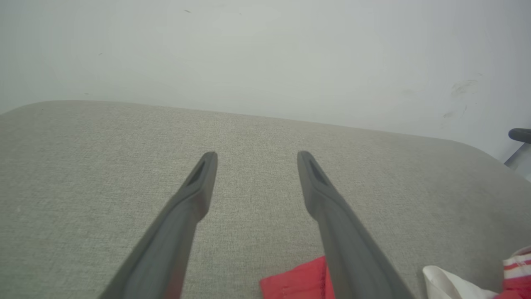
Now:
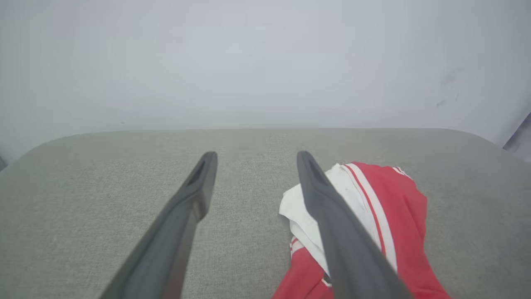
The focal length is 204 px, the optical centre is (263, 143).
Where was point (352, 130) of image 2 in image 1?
[360, 129]
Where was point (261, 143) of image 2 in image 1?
[265, 131]
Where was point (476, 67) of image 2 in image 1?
[488, 82]
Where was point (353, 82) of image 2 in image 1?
[364, 81]
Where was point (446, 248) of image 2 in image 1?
[459, 263]
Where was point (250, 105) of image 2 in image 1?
[254, 92]
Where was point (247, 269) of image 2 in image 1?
[242, 268]
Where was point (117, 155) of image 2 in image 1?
[104, 125]
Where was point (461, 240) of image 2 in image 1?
[475, 256]
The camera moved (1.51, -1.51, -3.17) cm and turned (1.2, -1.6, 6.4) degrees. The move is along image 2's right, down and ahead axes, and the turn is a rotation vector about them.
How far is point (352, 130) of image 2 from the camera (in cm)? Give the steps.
Match in image 1: (360, 129)
Lens distortion: small
With the camera's turn undone = (360, 129) rotated by (-1.2, 1.6, -6.4) degrees = (365, 122)
Disparity in x = 365 - 352 = 13 px
Pixels from centre = 365 - 263 = 102 px
Depth = (focal length * move right - pixels from centre * move ahead) / disparity = (204 * 1.51 - 102 * (-3.17)) / 13 = (308.04 - (-323.34)) / 13 = 631.38 / 13 = 48.6 cm
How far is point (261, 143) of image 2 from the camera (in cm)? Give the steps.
Match in image 1: (265, 131)
Lens distortion: small
With the camera's turn undone = (265, 131) rotated by (-1.2, 1.6, -6.4) degrees = (270, 135)
Disparity in x = 270 - 261 = 9 px, too small to triangulate
Depth by eye: about 40.4 cm
